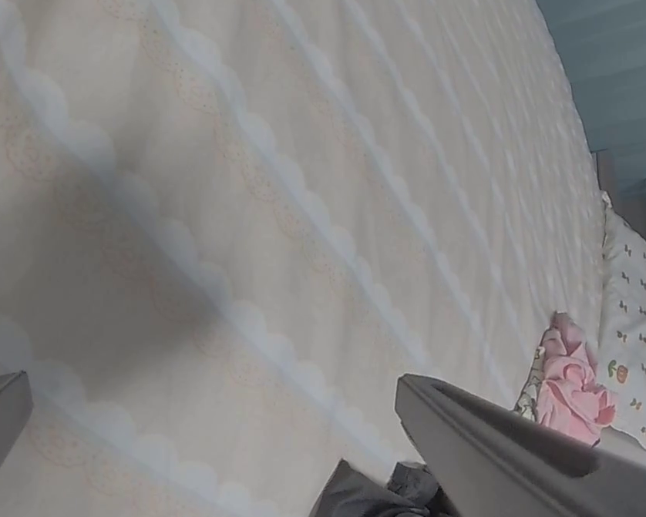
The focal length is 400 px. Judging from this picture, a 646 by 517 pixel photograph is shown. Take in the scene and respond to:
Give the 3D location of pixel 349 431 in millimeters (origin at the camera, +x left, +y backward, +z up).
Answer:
(-21, -266, -114)

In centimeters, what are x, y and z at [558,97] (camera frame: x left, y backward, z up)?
(-57.8, -87.6, 35.0)

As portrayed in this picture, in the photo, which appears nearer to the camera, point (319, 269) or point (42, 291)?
point (42, 291)

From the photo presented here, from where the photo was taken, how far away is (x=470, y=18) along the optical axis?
1.519ft

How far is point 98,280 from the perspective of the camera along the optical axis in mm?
141

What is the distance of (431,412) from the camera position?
0.090 metres

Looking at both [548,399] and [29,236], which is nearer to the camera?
[29,236]

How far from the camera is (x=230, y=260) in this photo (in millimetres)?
190

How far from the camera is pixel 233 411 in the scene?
19.5 cm

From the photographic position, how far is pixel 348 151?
258mm

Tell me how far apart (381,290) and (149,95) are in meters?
0.200

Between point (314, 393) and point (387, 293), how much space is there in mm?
90

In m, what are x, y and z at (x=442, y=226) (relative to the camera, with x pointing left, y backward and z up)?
(-0.104, -0.355, 0.025)

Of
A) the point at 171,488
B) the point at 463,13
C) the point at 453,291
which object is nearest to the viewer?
the point at 171,488

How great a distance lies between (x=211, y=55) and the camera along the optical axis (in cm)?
17.7

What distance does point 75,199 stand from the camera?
13.2cm

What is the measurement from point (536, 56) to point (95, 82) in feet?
2.938

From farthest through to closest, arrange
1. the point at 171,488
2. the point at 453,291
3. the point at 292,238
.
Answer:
the point at 453,291
the point at 292,238
the point at 171,488

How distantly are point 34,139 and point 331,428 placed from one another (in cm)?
23.0

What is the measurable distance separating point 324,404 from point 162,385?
0.111 metres

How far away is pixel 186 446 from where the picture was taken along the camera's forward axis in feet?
0.574

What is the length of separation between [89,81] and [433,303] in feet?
0.991
